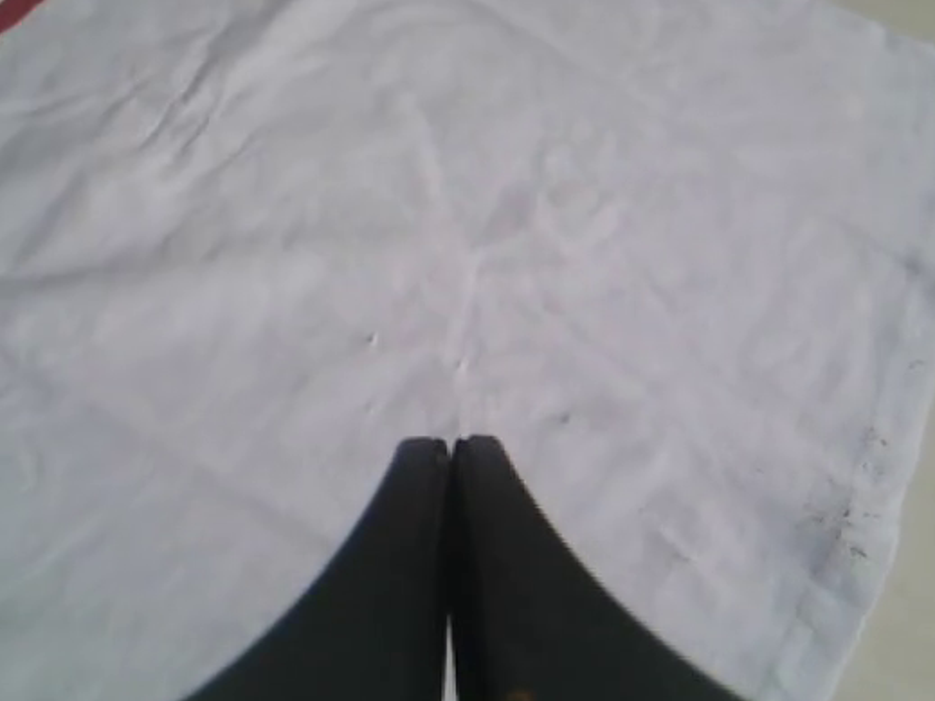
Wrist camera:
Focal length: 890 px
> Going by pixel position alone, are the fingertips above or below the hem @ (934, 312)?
below
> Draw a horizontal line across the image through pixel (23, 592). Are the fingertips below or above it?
above
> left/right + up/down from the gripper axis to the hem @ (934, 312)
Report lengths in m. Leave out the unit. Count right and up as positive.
[0.201, -0.074]
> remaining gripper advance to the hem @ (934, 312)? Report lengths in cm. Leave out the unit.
23.2
